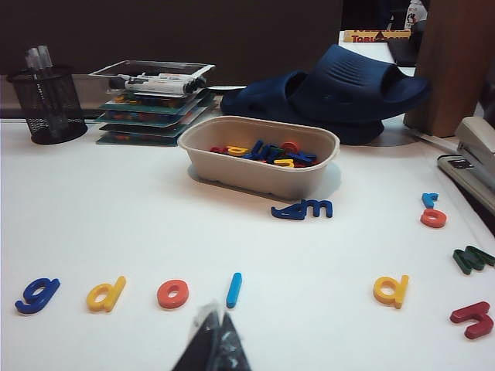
from the fingertips, is the grey stapler under 200 millimeters away
Return a boolean. False
